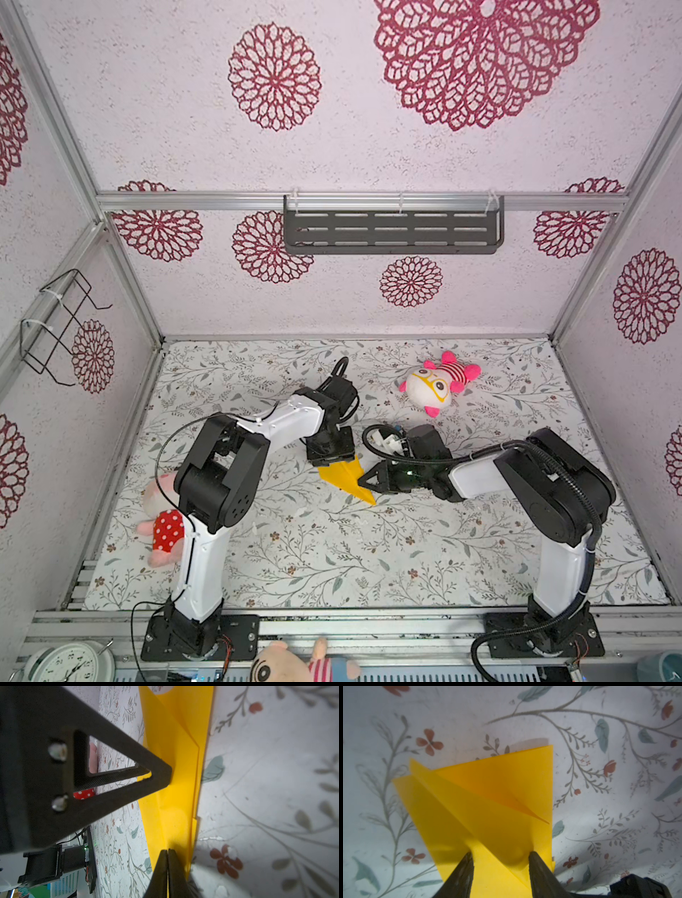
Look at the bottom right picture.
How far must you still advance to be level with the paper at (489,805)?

0.3 inches

